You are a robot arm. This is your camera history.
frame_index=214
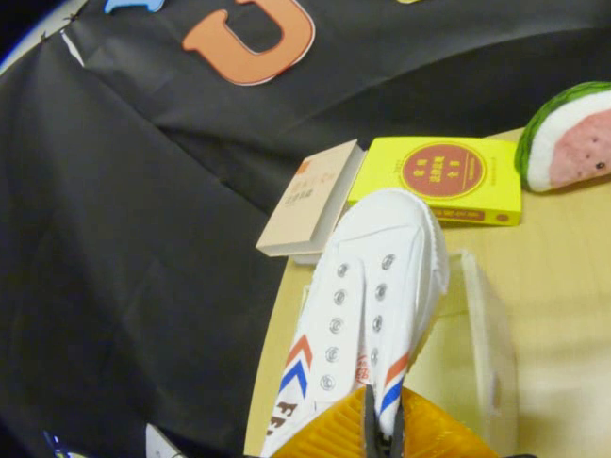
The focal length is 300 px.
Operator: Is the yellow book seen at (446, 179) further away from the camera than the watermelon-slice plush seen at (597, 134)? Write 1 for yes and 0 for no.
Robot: 1
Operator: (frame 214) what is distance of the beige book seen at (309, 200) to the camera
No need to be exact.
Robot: ~557 mm.
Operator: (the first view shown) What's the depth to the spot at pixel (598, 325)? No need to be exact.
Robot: ~194 mm.
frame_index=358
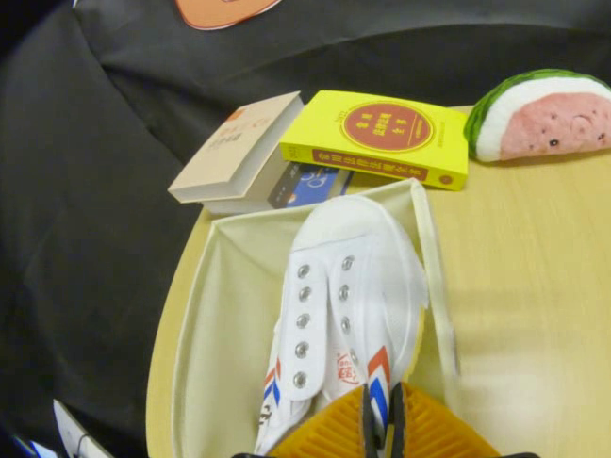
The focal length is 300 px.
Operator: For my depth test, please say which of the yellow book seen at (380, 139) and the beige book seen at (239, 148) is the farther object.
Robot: The beige book.
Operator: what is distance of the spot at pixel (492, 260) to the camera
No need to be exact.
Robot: ~288 mm.
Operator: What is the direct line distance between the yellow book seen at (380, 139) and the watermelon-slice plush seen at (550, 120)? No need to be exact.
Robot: ~239 mm.
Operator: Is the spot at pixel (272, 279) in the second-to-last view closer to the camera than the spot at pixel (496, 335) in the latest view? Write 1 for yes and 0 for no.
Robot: 0
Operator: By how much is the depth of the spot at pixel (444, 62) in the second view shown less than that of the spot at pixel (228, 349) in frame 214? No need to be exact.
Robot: 355 mm.
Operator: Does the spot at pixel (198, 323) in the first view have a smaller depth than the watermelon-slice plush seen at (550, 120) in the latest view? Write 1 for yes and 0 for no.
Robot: 0
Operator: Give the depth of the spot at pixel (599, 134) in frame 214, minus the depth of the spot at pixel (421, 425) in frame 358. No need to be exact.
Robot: 151 mm.
